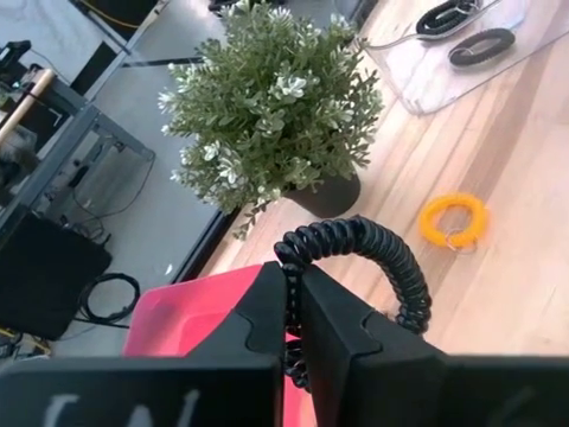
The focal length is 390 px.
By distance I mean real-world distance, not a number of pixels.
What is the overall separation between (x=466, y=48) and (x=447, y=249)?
242 millimetres

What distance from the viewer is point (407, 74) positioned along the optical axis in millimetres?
479

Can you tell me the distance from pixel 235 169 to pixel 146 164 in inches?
106.71

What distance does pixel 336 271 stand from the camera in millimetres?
397

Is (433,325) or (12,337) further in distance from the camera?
(12,337)

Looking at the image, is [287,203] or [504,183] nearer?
[504,183]

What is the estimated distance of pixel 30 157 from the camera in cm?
292.7

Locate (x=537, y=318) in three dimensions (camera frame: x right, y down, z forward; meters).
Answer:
(0.180, 0.075, 0.283)

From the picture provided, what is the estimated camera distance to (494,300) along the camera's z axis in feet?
0.995

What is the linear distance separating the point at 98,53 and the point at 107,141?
2.140 metres

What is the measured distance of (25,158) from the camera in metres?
2.911

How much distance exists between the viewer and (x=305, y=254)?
0.106m

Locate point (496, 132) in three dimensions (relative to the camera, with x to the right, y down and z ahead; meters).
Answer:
(0.199, -0.076, 0.375)

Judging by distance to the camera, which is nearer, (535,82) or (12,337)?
(535,82)

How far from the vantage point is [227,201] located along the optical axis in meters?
0.342

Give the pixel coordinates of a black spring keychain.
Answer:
(373,256)

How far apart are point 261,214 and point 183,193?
6.260 ft

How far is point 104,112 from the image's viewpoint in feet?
13.135
